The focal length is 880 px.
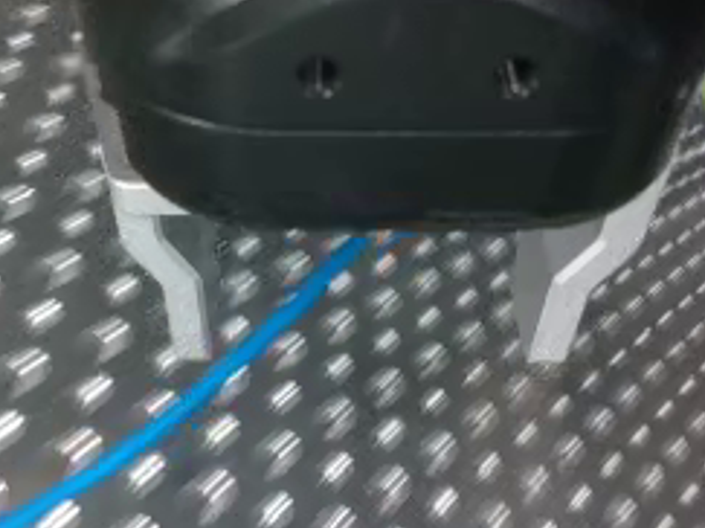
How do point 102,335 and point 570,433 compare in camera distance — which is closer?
point 102,335

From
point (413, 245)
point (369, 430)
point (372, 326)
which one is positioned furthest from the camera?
point (413, 245)

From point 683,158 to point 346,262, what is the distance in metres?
0.23

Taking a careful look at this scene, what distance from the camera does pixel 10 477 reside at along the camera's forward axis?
0.15 m

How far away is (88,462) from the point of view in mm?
164

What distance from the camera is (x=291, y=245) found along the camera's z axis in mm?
235

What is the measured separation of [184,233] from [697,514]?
17.8 centimetres

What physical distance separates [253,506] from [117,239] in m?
0.07

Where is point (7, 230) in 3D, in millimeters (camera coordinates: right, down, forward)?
(-76, -7, 190)

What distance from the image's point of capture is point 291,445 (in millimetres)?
191

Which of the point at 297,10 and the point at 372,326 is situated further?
the point at 372,326

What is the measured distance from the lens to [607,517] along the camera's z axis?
22.9cm

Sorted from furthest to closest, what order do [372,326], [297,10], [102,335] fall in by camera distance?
[372,326], [102,335], [297,10]

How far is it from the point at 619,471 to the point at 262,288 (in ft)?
0.36

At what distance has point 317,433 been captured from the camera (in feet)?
0.65

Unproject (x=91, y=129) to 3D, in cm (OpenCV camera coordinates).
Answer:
(-6.7, -3.5, 22.4)

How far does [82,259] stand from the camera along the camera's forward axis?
19.5 centimetres

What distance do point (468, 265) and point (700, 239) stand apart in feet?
0.47

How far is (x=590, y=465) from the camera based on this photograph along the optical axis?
238 millimetres

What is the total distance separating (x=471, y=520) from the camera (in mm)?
204

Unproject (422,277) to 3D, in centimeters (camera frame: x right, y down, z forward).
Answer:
(2.0, 0.4, 25.5)

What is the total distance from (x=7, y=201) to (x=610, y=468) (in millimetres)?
169
